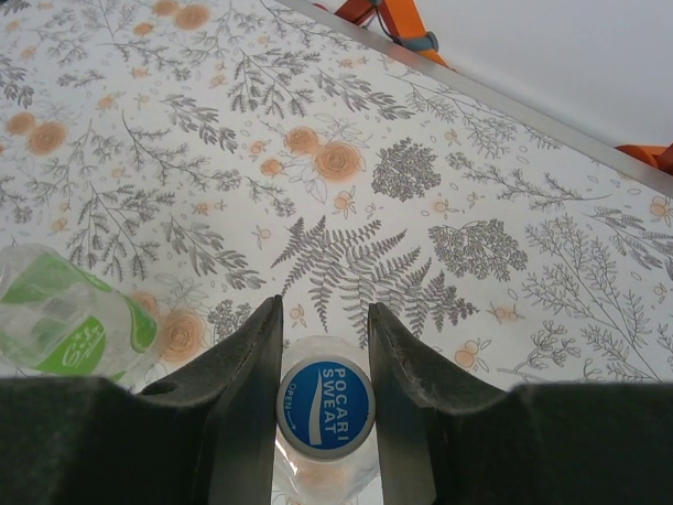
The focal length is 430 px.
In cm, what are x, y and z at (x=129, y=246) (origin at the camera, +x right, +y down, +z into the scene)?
(-17.5, -0.5, 36.3)

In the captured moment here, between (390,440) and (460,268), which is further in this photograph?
(460,268)

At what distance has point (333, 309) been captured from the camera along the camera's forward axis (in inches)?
12.77

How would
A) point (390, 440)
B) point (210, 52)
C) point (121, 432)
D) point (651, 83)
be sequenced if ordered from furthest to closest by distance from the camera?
point (210, 52) → point (651, 83) → point (390, 440) → point (121, 432)

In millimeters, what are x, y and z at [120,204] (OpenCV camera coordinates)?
(-192, -43, 382)

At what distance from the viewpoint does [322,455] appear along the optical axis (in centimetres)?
11.3

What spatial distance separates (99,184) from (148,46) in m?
0.177

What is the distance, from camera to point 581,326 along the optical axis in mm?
303

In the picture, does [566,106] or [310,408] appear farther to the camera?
[566,106]

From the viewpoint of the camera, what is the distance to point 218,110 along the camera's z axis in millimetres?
418

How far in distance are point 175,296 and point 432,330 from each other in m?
0.199

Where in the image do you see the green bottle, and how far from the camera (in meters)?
(55,324), 0.221 meters

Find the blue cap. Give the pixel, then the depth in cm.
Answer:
[327, 404], 11.9 cm

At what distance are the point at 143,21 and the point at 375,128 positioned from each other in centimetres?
30.8

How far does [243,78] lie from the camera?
1.418 feet

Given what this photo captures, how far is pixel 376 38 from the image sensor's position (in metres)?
0.461

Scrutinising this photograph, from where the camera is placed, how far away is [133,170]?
1.301 ft

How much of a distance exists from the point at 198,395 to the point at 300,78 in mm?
405

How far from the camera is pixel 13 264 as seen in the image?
0.208m
